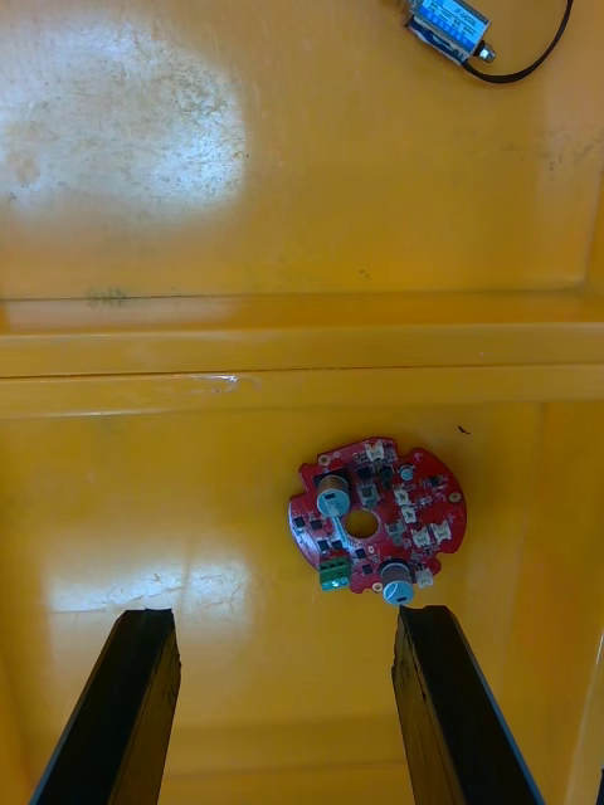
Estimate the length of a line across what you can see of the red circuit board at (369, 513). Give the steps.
Real size ≈ 9.2 cm
Edge pixels: (289, 522), (465, 504)
Size in pixels = √((465 - 289)² + (522 - 504)²) = 177 px
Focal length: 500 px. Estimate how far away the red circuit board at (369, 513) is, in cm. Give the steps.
Distance from the camera = focal length × real size / size in pixels = 500 × 9.2 / 177 = 26.0 cm
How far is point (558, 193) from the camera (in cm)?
22.6
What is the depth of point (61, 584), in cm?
27.2
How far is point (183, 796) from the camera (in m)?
0.31
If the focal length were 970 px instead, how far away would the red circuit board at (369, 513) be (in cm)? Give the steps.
Distance from the camera = focal length × real size / size in pixels = 970 × 9.2 / 177 = 50.4 cm
